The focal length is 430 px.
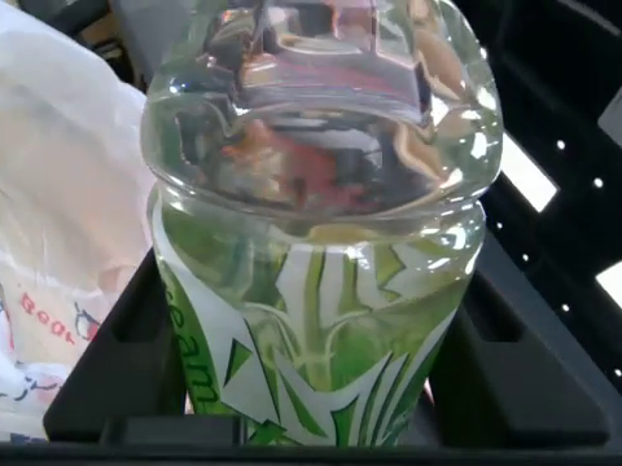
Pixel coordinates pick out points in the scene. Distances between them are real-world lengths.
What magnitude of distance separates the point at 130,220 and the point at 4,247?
0.360 feet

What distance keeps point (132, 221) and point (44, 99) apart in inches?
4.99

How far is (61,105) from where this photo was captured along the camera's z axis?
0.313 metres

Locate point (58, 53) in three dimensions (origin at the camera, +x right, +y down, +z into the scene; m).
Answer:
(-0.178, -0.127, 0.279)

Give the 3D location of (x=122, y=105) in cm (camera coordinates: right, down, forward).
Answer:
(-15.5, -10.5, 33.0)

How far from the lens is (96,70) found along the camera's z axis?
0.303m

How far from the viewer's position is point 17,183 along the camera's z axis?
13.03 inches

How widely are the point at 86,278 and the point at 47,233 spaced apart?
0.175 feet

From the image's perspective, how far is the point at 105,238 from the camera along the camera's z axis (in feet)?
1.281

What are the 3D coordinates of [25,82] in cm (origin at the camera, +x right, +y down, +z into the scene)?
(-20.8, -11.0, 28.5)

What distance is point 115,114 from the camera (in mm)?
334

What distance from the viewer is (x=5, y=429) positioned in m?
0.177

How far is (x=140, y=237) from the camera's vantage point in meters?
0.384

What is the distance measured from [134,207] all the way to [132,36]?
0.365 m

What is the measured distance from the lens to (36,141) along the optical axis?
32.5cm

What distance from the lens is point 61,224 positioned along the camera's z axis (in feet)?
1.208
